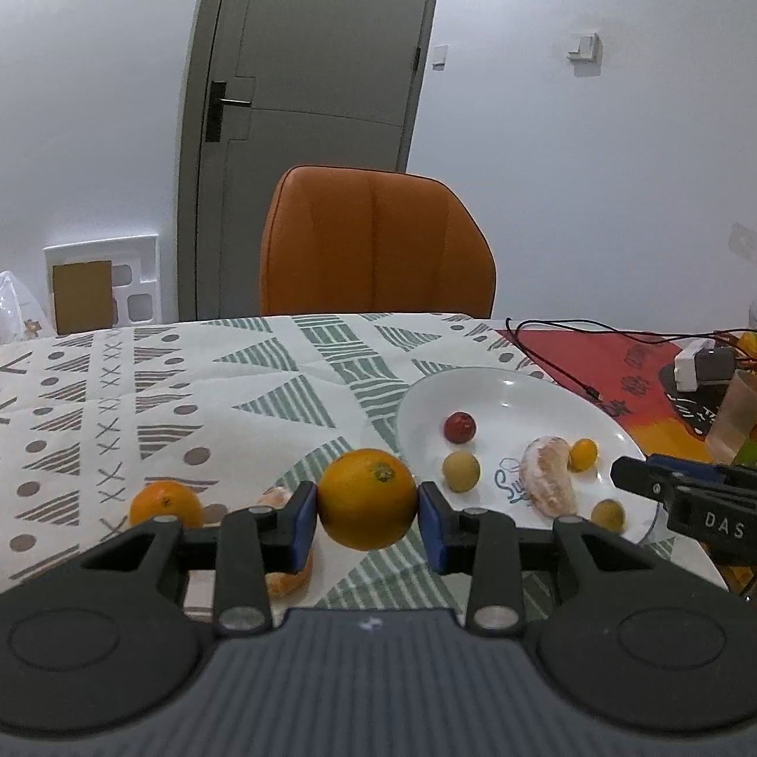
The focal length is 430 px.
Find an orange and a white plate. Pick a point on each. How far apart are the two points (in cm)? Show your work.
Orange: at (367, 498), depth ≈ 13.6 cm
White plate: at (491, 391), depth ≈ 36.1 cm
Offset in the image plane ≈ 11.0 cm
Depth offset = 36.1 - 13.6 = 22.5 cm
Straight-line distance = √(offset in the image plane² + depth offset²) = √(11.0² + 22.5²) = 25.0 cm
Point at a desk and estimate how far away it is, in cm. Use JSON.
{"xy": [84, 408], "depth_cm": 29.0}
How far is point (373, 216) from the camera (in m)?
0.745
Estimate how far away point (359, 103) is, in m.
1.378
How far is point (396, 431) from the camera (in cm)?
27.7
